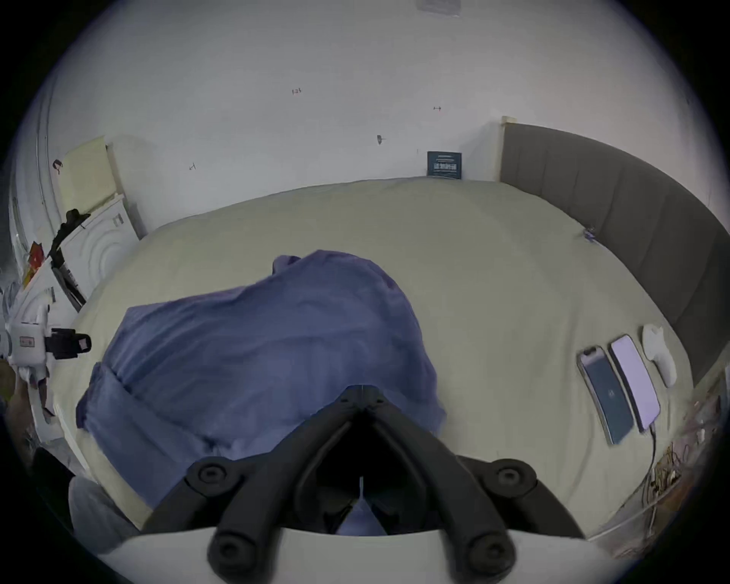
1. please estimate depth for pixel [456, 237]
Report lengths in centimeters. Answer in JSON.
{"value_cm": 41.6}
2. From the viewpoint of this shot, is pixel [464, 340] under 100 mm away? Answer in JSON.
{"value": false}
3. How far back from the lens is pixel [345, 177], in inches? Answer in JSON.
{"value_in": 35.5}
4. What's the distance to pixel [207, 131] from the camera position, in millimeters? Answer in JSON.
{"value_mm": 655}
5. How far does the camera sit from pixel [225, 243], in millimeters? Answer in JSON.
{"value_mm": 518}
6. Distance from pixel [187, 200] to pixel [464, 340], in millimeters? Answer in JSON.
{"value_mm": 1396}
